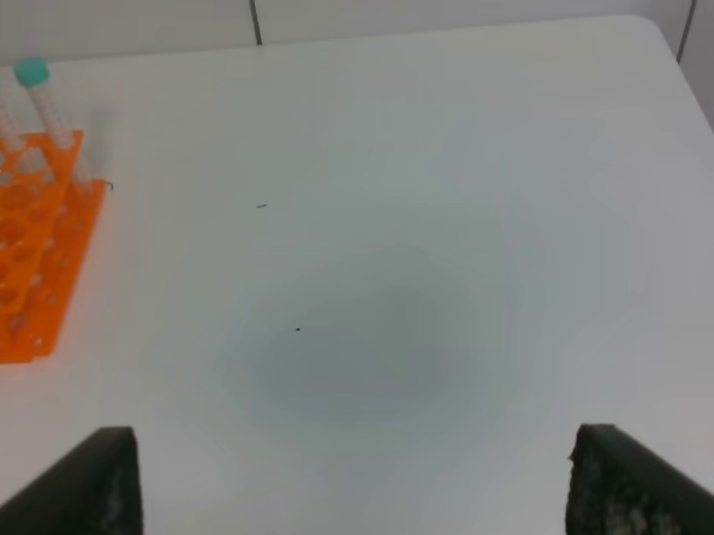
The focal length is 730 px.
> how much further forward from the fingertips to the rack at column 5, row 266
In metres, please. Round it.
0.33m
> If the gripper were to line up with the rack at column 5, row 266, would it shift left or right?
Left
